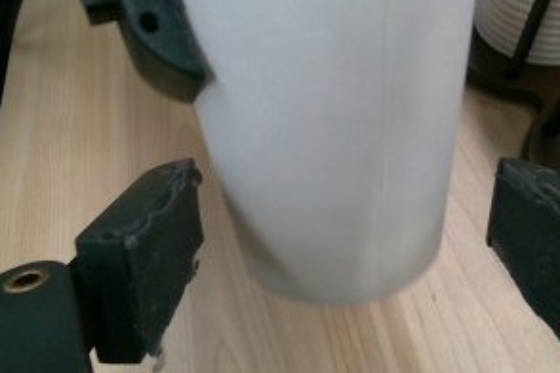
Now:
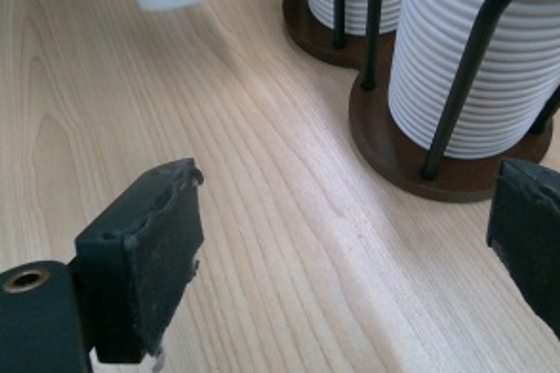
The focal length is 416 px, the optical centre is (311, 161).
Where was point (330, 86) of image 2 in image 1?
[496, 121]
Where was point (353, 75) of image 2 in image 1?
[526, 112]
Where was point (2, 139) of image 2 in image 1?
[142, 146]
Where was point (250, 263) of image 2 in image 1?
[404, 328]
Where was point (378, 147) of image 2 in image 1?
out of view
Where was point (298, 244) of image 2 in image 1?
[461, 314]
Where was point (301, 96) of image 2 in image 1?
[462, 130]
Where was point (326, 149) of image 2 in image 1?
hidden
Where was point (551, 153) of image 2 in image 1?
out of view
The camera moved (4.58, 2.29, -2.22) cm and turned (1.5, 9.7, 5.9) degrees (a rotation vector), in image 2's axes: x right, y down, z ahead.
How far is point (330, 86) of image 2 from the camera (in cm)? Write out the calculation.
Match in image 1: (496, 121)
Lens distortion: small
Corrected for the turn = (496, 121) rotated by (-1.5, -9.7, -5.9) degrees = (412, 120)
Parallax in x = 412 - 330 = 82 px
Pixels from centre = 412 - 311 = 101 px
Depth = (focal length * move right - pixels from centre * move ahead) / parallax = (416 * 4.58 - 101 * (-2.22)) / 82 = (1905.28 - (-224.22)) / 82 = 2129.5 / 82 = 26.0 cm
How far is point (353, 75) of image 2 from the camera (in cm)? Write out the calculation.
Match in image 1: (526, 112)
Lens distortion: small
Corrected for the turn = (526, 112) rotated by (-1.5, -9.7, -5.9) degrees = (438, 109)
Parallax in x = 438 - 353 = 85 px
Pixels from centre = 438 - 311 = 127 px
Depth = (focal length * move right - pixels from centre * move ahead) / parallax = (416 * 4.58 - 127 * (-2.22)) / 85 = (1905.28 - (-281.94)) / 85 = 2187.22 / 85 = 25.7 cm
